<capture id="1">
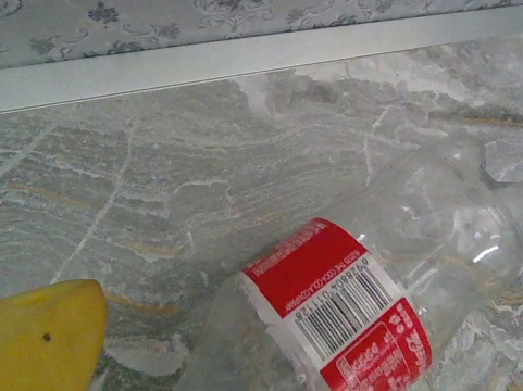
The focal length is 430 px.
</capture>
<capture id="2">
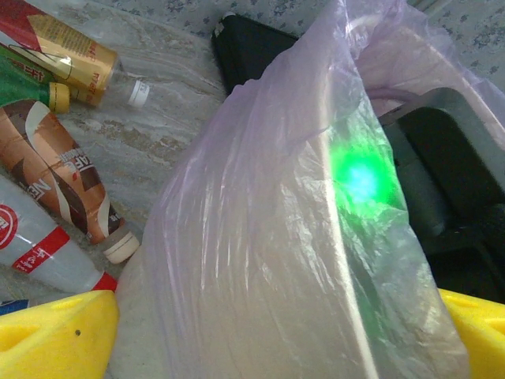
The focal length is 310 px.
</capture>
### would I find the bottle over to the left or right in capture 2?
left

